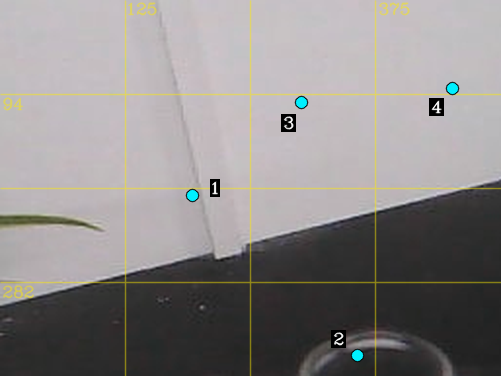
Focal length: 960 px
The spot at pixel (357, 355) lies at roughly 11 cm from the camera.
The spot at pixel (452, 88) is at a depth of 86 cm.
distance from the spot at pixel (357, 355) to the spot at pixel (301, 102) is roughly 74 cm
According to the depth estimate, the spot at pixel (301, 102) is 84 cm from the camera.
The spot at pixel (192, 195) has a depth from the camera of 86 cm.
